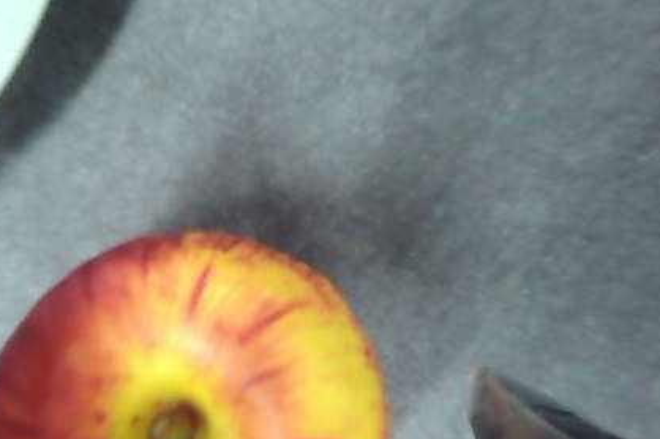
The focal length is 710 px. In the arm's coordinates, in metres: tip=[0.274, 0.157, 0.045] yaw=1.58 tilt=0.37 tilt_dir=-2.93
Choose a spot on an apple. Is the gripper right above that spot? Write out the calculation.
Apple: at (185, 423)
Where the gripper would land: (228, 386)
Error right in the image ≈ -0.006 m
Error up in the image ≈ -0.002 m
Image right, in the arm's axes = (cos(yaw), sin(yaw)) = (cos(1.58), sin(1.58)) = (-0.009, 1.000)
Image up, in the arm's axes = (-sin(yaw), cos(yaw)) = (-1.000, -0.009)
Move = error right × image right + error up × image up = -0.006 × (-0.009, 1.000) + (-0.002) × (-1.000, -0.009) = (0.002, -0.006) m
Goal = tip + move = (0.274, 0.157) + (0.002, -0.006) = (0.276, 0.151) m
Length of the move = √(0.002² + (-0.006)²) = 0.006 m
Lined up (within 0.02 m)? 0.006 < 0.02, so yes
